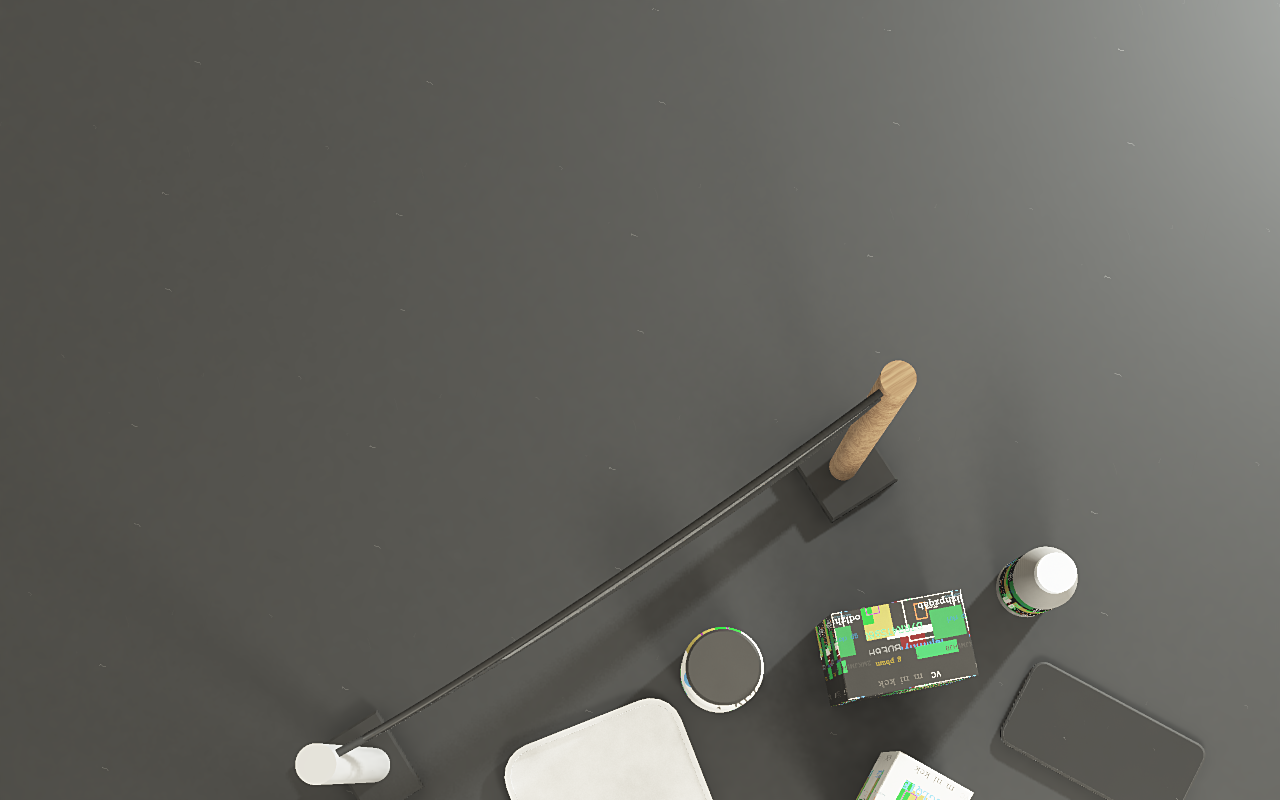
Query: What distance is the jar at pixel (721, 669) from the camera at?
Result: 1.66 m
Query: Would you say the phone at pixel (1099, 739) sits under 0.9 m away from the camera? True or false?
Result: false
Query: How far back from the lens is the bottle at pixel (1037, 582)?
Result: 1.66 m
